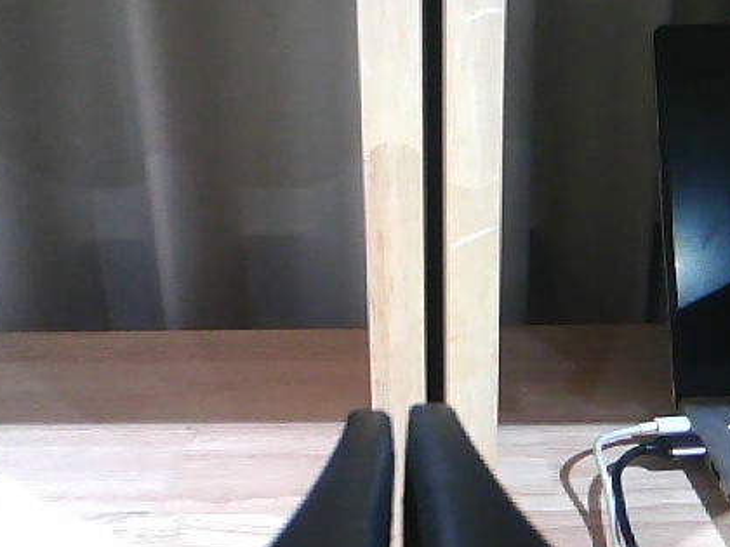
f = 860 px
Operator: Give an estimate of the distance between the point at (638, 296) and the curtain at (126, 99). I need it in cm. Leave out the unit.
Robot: 40.7
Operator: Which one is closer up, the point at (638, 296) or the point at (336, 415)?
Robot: point at (336, 415)
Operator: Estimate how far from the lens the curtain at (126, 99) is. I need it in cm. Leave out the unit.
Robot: 63.7
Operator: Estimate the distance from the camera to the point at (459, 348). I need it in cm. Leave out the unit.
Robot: 28.0
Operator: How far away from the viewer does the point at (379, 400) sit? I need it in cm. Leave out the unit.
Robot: 28.5
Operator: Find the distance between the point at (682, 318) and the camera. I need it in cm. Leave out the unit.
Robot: 47.7
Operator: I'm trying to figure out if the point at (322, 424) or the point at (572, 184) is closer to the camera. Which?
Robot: point at (322, 424)
